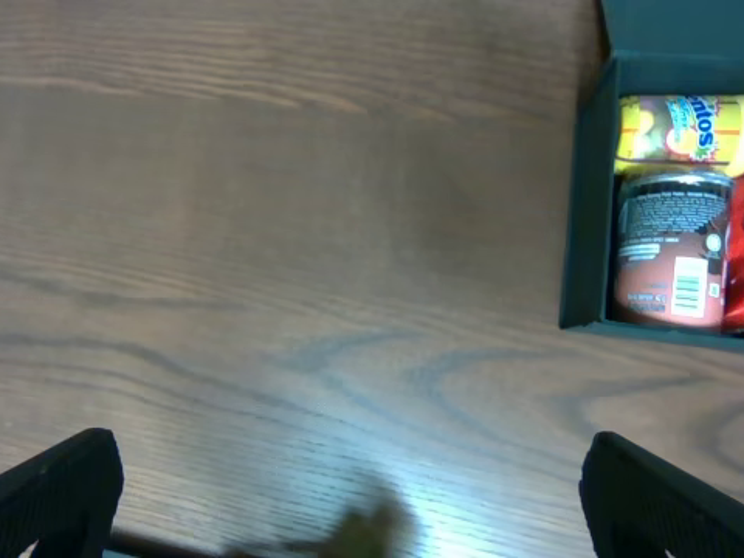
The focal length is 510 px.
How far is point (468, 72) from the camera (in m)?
0.429
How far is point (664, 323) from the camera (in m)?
0.318
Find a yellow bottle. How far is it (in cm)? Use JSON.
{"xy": [692, 130], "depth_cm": 34.0}
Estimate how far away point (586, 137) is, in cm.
38.7
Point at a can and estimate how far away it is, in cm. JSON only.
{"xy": [671, 258], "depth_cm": 32.0}
